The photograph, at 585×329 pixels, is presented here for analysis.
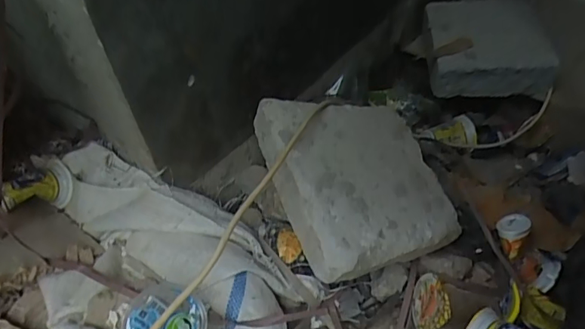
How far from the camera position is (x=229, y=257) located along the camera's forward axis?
0.55 m

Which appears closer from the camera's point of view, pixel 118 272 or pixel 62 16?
pixel 62 16

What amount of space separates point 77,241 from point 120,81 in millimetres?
208

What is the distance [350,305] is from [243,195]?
239 millimetres

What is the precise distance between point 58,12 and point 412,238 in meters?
0.46

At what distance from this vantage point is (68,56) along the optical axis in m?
0.52

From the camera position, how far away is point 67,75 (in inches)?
22.64

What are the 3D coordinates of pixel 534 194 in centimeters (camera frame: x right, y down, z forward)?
(41.9, 5.2, 80.6)

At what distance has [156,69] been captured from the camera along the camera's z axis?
0.50 meters

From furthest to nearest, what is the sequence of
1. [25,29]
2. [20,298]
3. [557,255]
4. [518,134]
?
[518,134], [557,255], [25,29], [20,298]

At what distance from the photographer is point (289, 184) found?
0.58m

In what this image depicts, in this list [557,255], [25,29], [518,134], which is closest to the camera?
[25,29]

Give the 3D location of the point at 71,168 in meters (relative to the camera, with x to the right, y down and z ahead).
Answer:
(-0.293, 0.006, 0.619)

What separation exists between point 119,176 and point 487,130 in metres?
0.67

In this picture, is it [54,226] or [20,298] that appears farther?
[54,226]

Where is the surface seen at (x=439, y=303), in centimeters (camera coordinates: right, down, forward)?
(17.4, 16.5, 55.2)

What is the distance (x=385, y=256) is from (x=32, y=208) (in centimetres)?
45.3

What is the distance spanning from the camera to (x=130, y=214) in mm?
565

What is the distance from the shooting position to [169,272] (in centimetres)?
54.2

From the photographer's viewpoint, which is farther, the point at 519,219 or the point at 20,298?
the point at 519,219

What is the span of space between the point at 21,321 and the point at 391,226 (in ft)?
1.40

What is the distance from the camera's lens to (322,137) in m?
0.61

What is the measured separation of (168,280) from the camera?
539 mm
